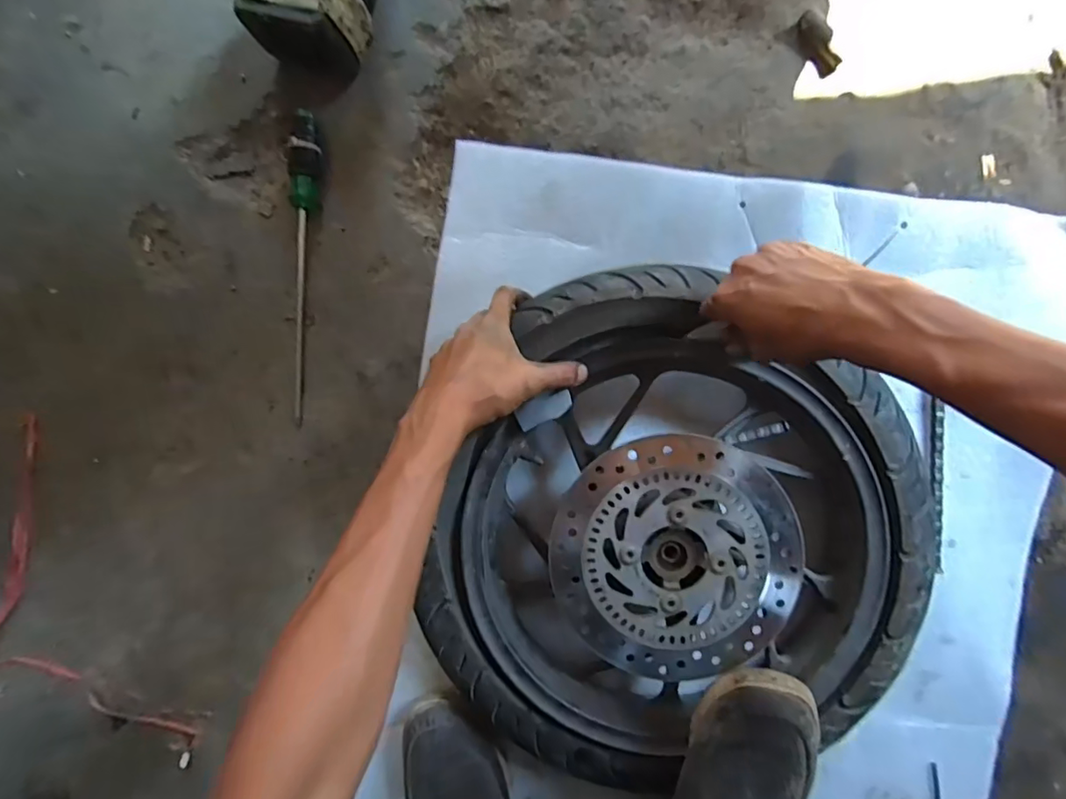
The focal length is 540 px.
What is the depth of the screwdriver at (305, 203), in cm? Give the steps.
Edge pixels: (293, 123), (301, 424)
Actual span parallel to the image plane: about 33.2 cm
Apparent span = sqrt((301 - 293)^2 + (424 - 123)^2) = 301 px
Distance = focal length * actual span / apparent span = 540 * 33.2 / 301 = 59.6 cm
